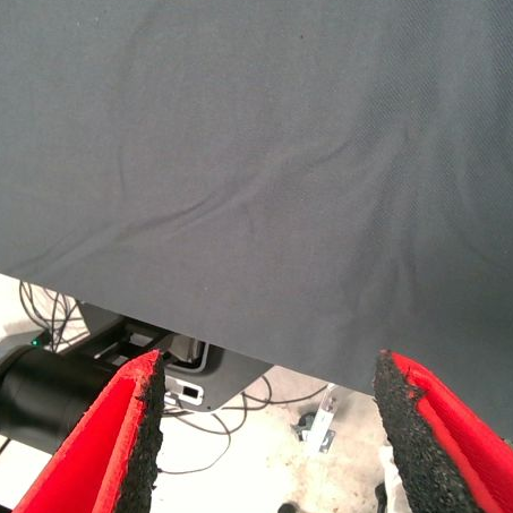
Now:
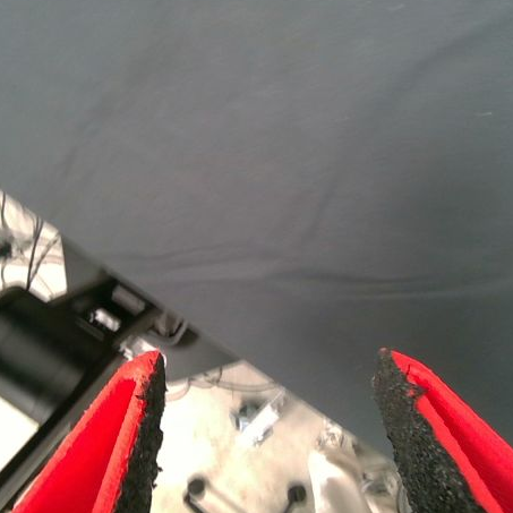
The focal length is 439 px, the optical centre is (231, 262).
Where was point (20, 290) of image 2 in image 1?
[27, 346]
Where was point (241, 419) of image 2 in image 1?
[302, 430]
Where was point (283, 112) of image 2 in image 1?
[68, 116]
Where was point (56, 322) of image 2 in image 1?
[61, 366]
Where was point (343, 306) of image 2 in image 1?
[172, 243]
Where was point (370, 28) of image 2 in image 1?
[90, 37]
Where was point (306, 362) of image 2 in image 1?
[171, 300]
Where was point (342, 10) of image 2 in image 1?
[69, 33]
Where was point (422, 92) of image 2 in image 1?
[140, 65]
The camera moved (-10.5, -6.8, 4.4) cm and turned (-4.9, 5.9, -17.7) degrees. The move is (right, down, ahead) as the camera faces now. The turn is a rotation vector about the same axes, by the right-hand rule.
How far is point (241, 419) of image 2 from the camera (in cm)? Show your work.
In image 1: (302, 430)
Lens distortion: small
With the camera's turn undone = (302, 430) rotated by (4.9, -5.9, 17.7) degrees = (209, 394)
Shift in x = 209 - 241 = -32 px
Pixels from centre = 209 - 231 = -22 px
Depth = (focal length * move right - pixels from centre * move ahead) / shift = (439 * (-10.5) - (-22) * 4.4) / (-32) = (-4609.5 - (-96.8)) / (-32) = -4512.7 / (-32) = 141.0 cm
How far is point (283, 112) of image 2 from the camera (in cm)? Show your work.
In image 1: (68, 116)
Lens distortion: small
With the camera's turn undone = (68, 116) rotated by (4.9, -5.9, 17.7) degrees = (71, 13)
Shift in x = 71 - 283 = -212 px
Pixels from centre = 71 - 231 = -160 px
Depth = (focal length * move right - pixels from centre * move ahead) / shift = (439 * (-10.5) - (-160) * 4.4) / (-212) = (-4609.5 - (-704)) / (-212) = -3905.5 / (-212) = 18.4 cm
